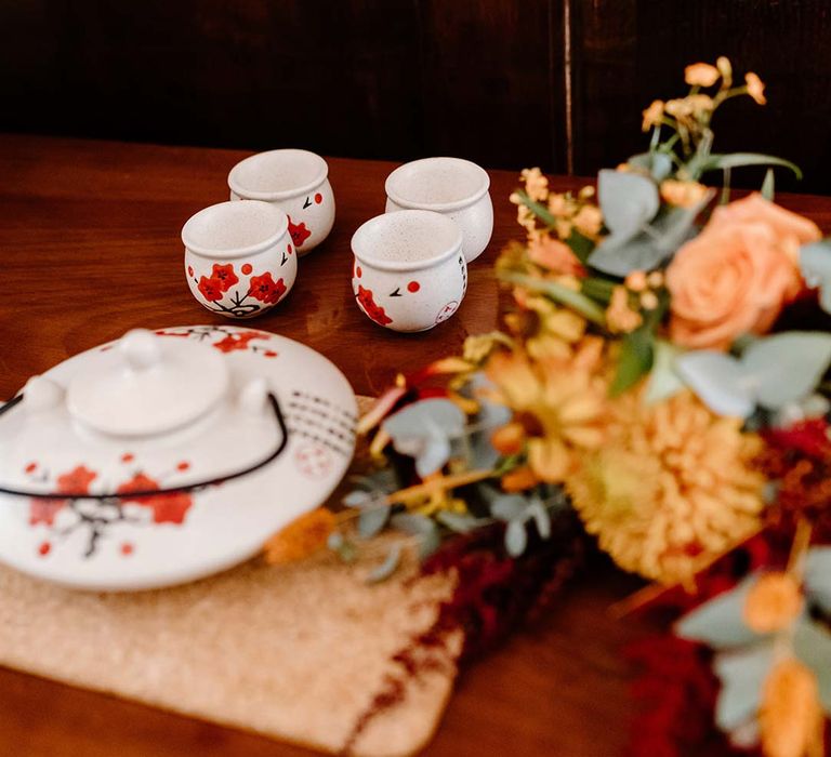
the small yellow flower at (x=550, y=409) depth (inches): 23.0
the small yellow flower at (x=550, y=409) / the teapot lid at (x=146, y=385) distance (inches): 7.6
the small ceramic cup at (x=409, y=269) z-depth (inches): 30.0
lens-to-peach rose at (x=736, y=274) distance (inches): 22.9
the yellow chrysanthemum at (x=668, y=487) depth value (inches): 22.8
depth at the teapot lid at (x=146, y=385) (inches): 25.1
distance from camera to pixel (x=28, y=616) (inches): 25.7
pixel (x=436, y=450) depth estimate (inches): 24.9
